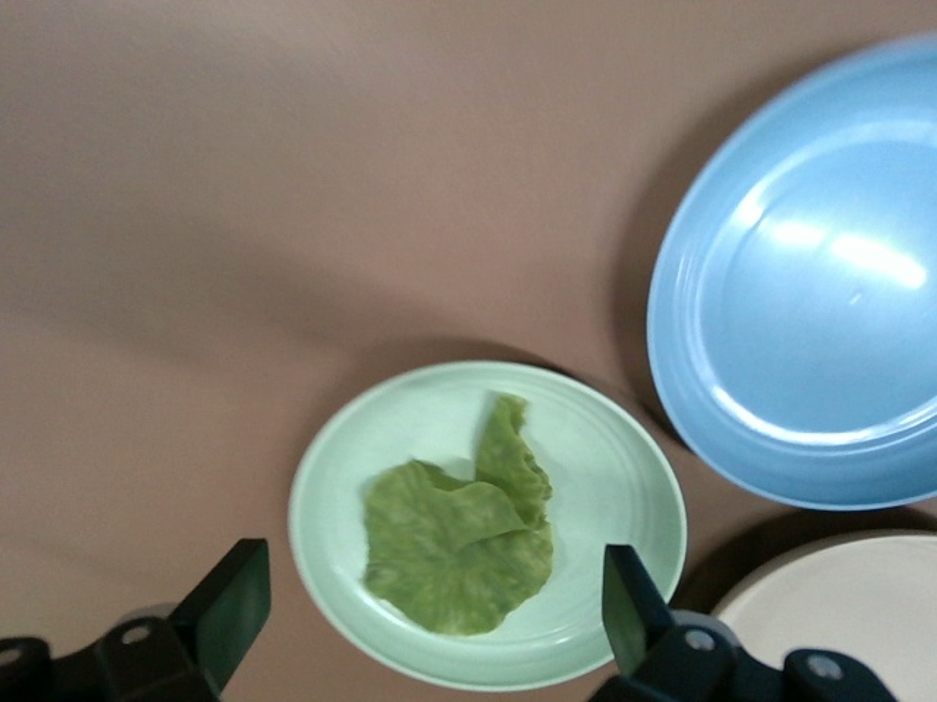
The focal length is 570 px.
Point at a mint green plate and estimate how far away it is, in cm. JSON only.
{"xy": [615, 454], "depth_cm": 27.6}
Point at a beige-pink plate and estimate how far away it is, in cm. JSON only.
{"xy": [842, 600], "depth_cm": 31.1}
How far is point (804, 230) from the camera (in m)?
0.243
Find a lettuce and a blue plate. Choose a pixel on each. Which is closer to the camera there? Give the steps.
Lettuce: at (461, 538), depth: about 28.9 cm
Blue plate: at (820, 293), depth: about 25.3 cm
Depths: 25.3 < 28.9
Closer: blue plate
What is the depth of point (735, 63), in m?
0.228
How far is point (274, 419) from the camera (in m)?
0.296
